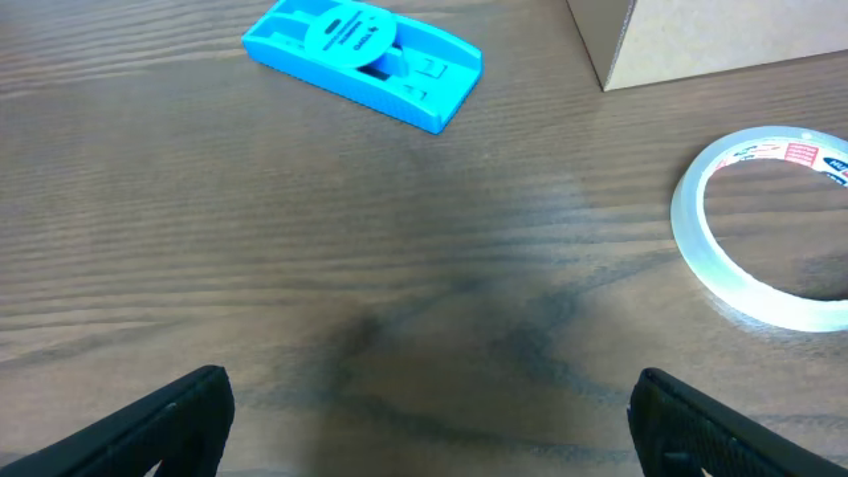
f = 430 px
**How far must I push the gripper forward so the fingertips line up with the blue case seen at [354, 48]? No need to be exact. Reply in plain English.**
Roughly 19 centimeters.

**what sideways move puts the gripper in line with the box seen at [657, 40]? No need to be exact. Reply in plain English.**
Something like 12 centimeters right.

**What two moves in the plane normal to the approach direction would put the TCP in line with the blue case? No need to be exact. Reply in plain English.**
About 4 centimeters left and 6 centimeters up.

**Looking down the gripper's axis, how far ahead of the tips is the box? No need to be exact. Reply in plain English.**
I'd say 16 centimeters.

